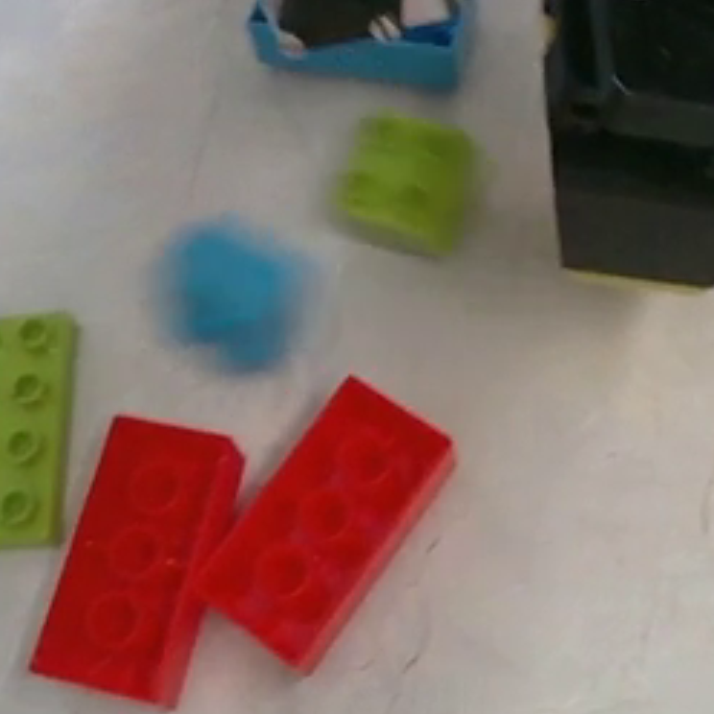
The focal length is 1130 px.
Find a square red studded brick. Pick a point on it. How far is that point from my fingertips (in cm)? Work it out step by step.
Where the fingertips would meet: pixel (387, 687), depth ≈ 9.3 cm
Square red studded brick: pixel (122, 617), depth ≈ 26.2 cm
Forward = object depth − fingertip depth = 26.2 − 9.3 = 16.9 cm
Right of the fingertips ≈ -6.0 cm
Down from the fingertips ≈ 4.8 cm
Distance = √(forward² + right² + down²) = √(16.9² + (-6.0)² + 4.8²) = 18.6 cm
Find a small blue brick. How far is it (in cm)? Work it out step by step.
Position in the image: (237, 283)
Opposite edges: (164, 257), (298, 331)
Span in pixels = √((298 − 164)² + (331 − 257)²) = 153 px
Real span ≈ 4.4 cm
Distance = focal length × real span ÷ span in pixels = 1130 × 4.4 ÷ 153 = 32.5 cm
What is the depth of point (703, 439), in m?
0.287
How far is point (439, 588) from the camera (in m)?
0.276
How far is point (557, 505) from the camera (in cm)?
28.3
